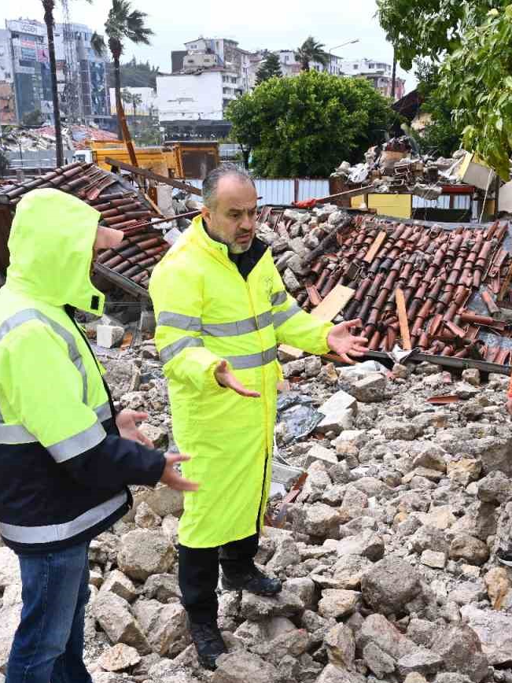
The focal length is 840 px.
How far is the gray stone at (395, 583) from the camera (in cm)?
398.0
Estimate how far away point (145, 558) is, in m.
4.414
